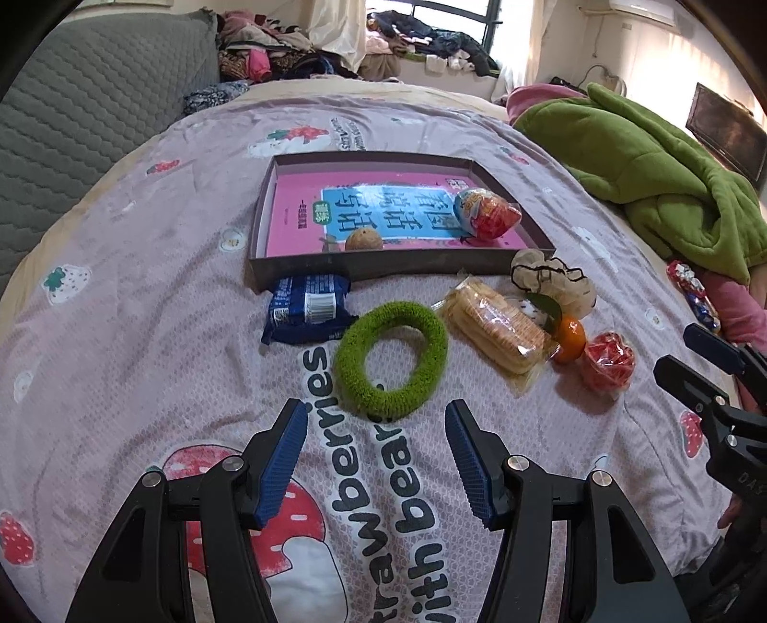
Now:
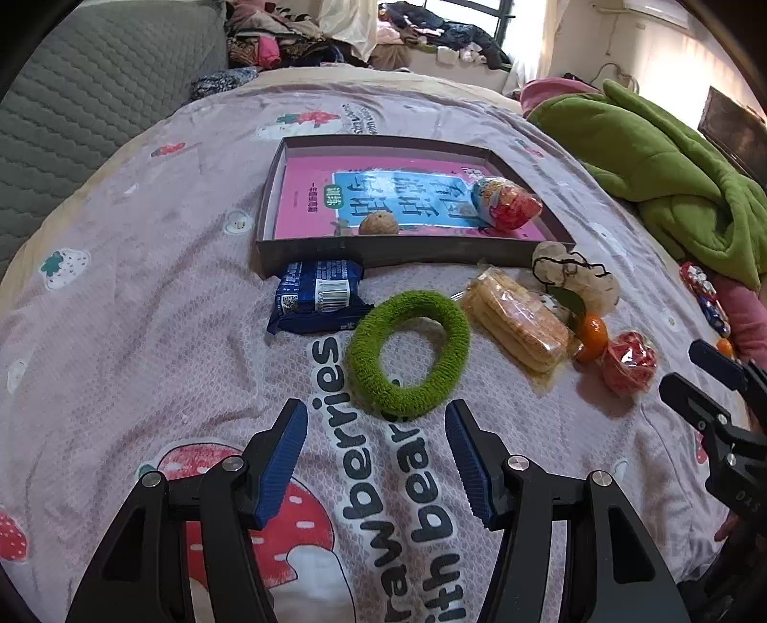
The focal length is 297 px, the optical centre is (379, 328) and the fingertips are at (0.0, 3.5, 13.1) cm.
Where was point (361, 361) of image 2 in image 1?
[346, 367]
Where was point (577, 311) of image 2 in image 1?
[554, 315]
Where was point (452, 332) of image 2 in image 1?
[431, 339]
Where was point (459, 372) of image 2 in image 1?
[438, 376]
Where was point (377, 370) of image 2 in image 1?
[361, 375]
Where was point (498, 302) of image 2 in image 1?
[475, 309]
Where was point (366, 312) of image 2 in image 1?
[351, 323]
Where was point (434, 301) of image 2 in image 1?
[413, 311]
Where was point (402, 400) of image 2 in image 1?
[385, 402]
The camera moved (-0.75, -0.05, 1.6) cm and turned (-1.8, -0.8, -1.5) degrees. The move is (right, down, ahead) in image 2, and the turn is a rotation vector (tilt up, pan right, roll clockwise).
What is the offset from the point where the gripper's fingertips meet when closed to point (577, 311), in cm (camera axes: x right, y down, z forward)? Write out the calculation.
In image 1: (554, 315)
Lens distortion: too large to triangulate
Depth by eye: about 18.7 cm
Right of the camera: about 14.9 cm
Down from the camera: about -1.3 cm
Offset = (right, down, depth) - fingertips = (14.9, -1.3, 18.7) - (0.0, 3.5, 13.1) = (14.9, -4.8, 5.6) cm
Between the fingers? no
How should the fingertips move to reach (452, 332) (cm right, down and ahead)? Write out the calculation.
In image 1: (431, 339)
Lens distortion: small
Without the rotation = (431, 339) rotated by (1.8, 0.8, 1.5) degrees = (435, 331)
Disparity in x = 435 - 452 = -17 px
Pixels from centre = 435 - 379 = 56 px
Depth = (focal length * move right - pixels from centre * move ahead) / disparity = (297 * (-0.75) - 56 * 1.6) / (-17) = (-222.75 - 89.6) / (-17) = -312.35 / (-17) = 18.4 cm
Right of the camera = (x - centre x) * depth / focal length = (452 - 379) * 18.4 / 297 = 4.5 cm
Down from the camera = (y - centre y) * depth / focal length = (332 - 328) * 18.4 / 297 = 0.2 cm
Offset = (right, down, depth) - fingertips = (4.5, 0.2, 18.4) - (0.0, 3.5, 13.1) = (4.5, -3.3, 5.3) cm
Between the fingers? no
